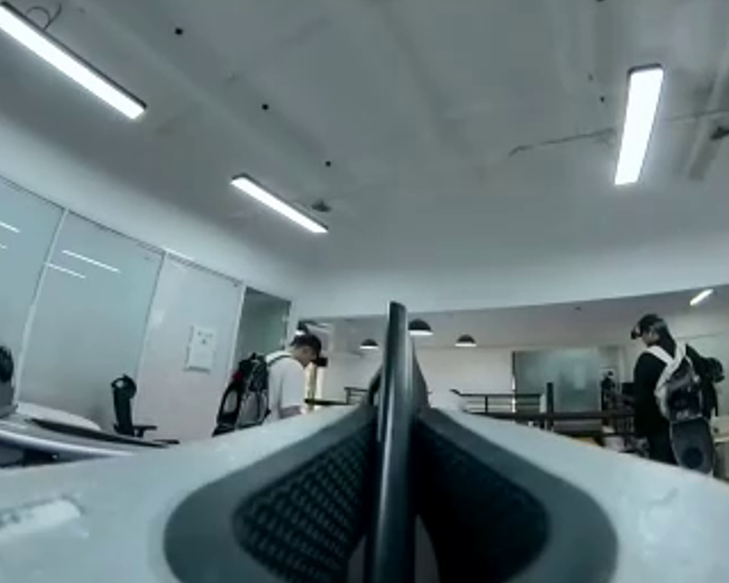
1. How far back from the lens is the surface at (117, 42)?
214.7 cm
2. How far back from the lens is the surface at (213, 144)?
347.8 cm
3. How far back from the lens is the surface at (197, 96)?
269.1 cm
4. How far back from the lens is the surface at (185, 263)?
351.4 cm
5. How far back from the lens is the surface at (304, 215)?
325.1 cm
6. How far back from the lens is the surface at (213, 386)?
372.6 cm
